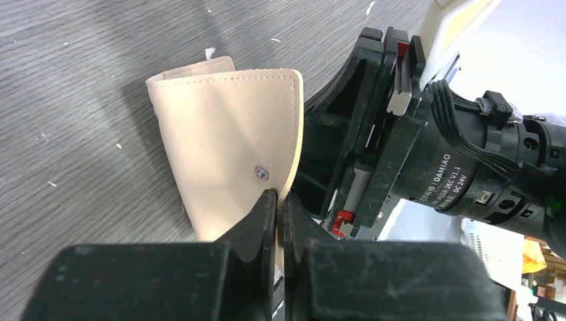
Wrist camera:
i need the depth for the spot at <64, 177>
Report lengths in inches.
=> Looks like 5.5 inches.
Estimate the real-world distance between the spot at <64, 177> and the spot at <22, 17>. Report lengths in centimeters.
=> Roughly 7.3 centimeters.
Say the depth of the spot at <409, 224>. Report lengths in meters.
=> About 0.474 meters.
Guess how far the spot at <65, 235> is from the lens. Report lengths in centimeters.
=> Somewhere near 14.3 centimeters.
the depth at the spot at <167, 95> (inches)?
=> The depth is 5.3 inches.
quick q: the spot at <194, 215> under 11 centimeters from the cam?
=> nope
